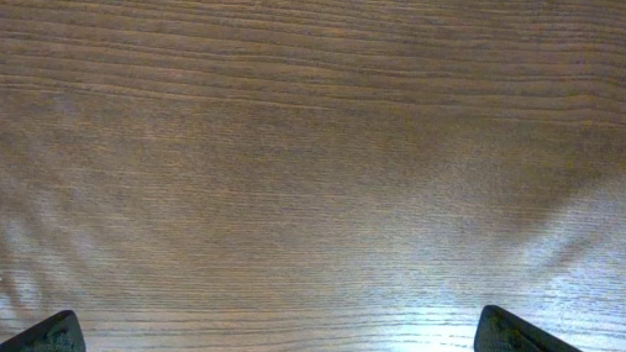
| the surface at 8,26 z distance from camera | 208 millimetres. |
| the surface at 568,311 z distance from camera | 284 millimetres. |
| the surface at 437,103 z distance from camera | 240 millimetres. |
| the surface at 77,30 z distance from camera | 212 millimetres. |
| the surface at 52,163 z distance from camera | 228 millimetres. |
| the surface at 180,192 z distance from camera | 240 millimetres. |
